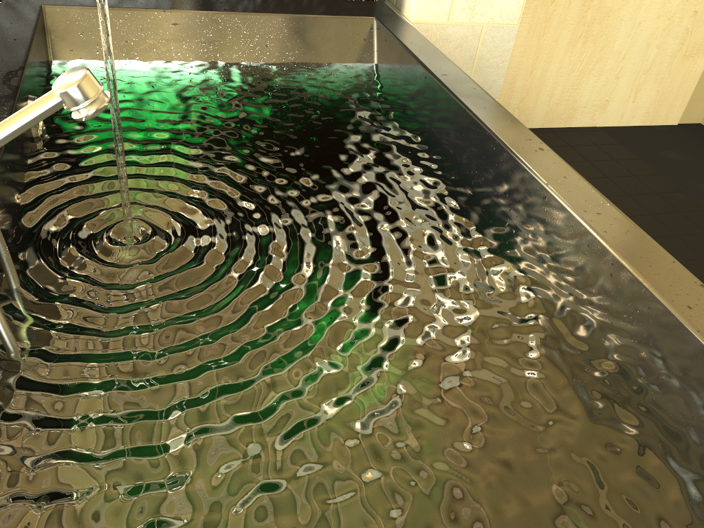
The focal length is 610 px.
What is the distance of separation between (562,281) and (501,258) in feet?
0.36

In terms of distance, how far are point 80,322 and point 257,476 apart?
345mm

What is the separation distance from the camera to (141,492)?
652 mm

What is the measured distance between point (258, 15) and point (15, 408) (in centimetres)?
129

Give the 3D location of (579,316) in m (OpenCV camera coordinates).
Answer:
(0.37, 0.10, 0.98)

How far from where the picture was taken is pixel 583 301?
1.01m

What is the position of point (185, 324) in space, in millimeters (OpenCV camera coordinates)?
(-233, 98, 855)

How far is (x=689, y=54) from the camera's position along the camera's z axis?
3185 millimetres

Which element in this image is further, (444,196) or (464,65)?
(464,65)

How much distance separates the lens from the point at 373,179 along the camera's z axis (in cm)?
126

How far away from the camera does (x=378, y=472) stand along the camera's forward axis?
2.33ft

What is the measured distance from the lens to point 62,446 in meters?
0.69

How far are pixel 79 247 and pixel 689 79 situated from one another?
11.1ft

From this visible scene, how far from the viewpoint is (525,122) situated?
3.14m

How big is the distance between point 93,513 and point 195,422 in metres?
0.14

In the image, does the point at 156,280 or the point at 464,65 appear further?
the point at 464,65

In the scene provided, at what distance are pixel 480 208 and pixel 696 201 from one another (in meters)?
2.01

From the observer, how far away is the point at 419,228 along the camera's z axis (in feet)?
3.70

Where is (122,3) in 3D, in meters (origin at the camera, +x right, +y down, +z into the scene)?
(-0.60, -0.66, 1.60)

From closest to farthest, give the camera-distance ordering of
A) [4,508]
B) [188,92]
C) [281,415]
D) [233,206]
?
[4,508], [281,415], [233,206], [188,92]

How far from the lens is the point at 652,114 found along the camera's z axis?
3364 millimetres

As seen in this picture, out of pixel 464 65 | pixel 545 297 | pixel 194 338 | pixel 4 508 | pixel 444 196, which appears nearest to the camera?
pixel 4 508

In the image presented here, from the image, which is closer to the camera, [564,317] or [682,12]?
[564,317]
